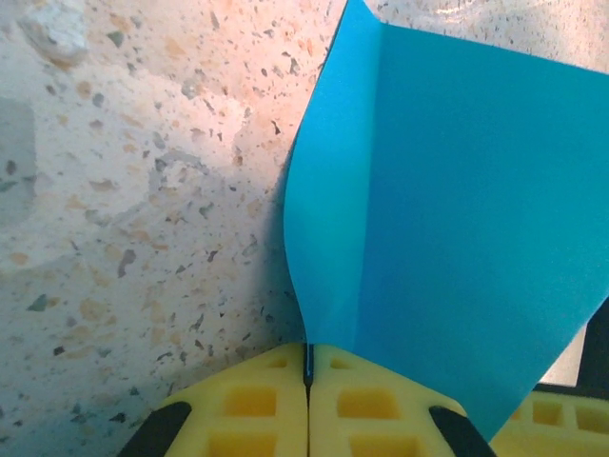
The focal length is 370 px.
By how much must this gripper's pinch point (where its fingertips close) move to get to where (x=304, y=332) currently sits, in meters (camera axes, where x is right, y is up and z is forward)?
(-0.001, 0.006, 0.008)

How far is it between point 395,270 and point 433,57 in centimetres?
5.7

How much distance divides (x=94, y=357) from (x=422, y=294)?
0.249 feet

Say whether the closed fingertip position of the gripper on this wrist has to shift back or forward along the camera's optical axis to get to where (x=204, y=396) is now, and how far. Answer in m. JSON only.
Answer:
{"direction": "back", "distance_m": 0.028}

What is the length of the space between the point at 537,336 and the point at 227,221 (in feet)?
0.247

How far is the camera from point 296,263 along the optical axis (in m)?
0.093

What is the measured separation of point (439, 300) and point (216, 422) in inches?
2.47

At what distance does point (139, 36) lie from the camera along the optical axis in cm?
6.2

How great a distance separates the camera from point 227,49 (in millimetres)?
74

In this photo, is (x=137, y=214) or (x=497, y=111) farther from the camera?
(x=497, y=111)

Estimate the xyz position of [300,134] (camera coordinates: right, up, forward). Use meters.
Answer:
(-0.001, 0.023, 0.090)

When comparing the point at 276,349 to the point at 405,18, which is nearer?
the point at 276,349

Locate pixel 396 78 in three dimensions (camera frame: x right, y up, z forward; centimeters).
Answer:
(2.5, 4.1, 10.1)

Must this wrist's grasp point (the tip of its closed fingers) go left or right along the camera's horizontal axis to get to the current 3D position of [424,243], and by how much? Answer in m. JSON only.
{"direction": "right", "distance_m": 0.030}

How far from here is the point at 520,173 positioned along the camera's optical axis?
3.37 inches

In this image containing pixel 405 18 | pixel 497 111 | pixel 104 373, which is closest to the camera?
pixel 104 373

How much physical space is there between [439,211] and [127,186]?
73 mm

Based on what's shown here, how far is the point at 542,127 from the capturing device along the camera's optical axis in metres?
0.083

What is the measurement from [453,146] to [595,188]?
0.031 m

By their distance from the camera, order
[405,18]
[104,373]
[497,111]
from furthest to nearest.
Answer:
[405,18], [497,111], [104,373]

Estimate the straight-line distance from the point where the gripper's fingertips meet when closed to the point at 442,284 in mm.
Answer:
40

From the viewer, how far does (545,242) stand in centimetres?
8.3

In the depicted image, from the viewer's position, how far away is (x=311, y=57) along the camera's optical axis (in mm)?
90

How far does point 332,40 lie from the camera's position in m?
0.094

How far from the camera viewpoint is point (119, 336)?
0.218 feet

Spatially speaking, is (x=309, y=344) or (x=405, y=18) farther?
(x=405, y=18)

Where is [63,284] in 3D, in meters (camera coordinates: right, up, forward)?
(-0.039, -0.009, 0.059)
